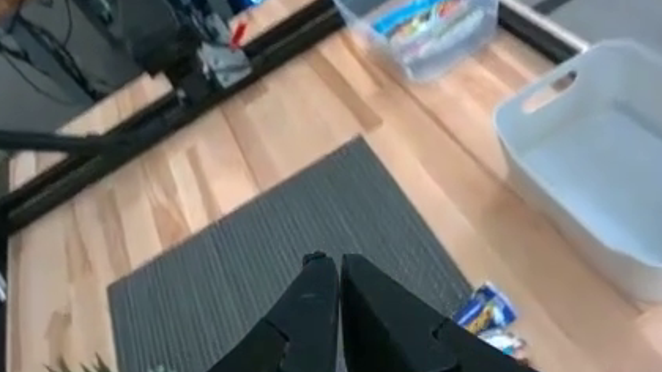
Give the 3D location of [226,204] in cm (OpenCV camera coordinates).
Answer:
(-12.9, 2.2, 61.9)

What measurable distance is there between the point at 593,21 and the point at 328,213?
5.185 ft

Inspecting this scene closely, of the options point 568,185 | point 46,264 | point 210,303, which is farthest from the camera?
point 46,264

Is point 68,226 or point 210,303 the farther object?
point 68,226

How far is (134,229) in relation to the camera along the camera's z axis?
649mm

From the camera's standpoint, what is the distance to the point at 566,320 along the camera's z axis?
419 mm

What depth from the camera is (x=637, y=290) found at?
39.6cm

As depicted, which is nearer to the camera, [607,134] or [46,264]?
[607,134]

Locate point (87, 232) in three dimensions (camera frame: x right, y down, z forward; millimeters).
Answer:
(-332, 64, 677)

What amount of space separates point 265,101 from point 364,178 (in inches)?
8.58

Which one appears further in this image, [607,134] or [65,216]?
[65,216]

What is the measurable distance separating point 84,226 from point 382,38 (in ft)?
1.539

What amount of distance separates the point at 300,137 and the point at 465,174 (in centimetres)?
21.4

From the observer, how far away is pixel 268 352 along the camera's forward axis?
0.065 meters

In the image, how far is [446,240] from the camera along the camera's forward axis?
49.5 centimetres

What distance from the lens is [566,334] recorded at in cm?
41.3

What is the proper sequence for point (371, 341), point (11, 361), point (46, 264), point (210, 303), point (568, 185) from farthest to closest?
point (46, 264), point (11, 361), point (210, 303), point (568, 185), point (371, 341)

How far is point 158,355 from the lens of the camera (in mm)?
523

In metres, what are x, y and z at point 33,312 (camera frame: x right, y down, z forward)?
(-0.378, 0.162, 0.623)

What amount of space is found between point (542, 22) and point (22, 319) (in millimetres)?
729

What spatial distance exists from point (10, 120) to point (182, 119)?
2505 millimetres

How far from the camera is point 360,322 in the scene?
3.39 inches

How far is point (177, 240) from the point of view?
611 mm
